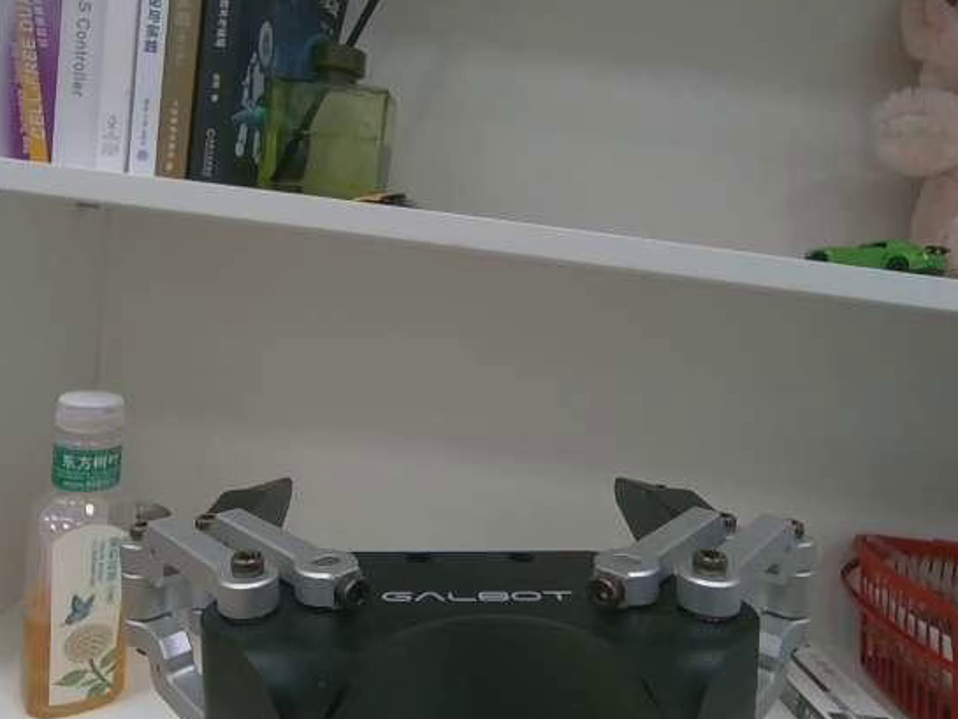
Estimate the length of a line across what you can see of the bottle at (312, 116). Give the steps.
Real span ≈ 9.4 cm
Edge pixels: (264, 112), (392, 124)
Span in the image = sqrt((392 - 264)^2 + (124 - 112)^2) = 129 px
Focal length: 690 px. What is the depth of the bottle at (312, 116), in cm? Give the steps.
Distance from the camera = focal length * real span / span in the image = 690 * 9.4 / 129 = 50.3 cm
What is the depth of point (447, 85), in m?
0.620
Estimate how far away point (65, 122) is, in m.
0.451
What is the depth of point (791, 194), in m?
0.623
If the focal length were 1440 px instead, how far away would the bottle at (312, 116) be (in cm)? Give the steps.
Distance from the camera = focal length * real span / span in the image = 1440 * 9.4 / 129 = 104.9 cm
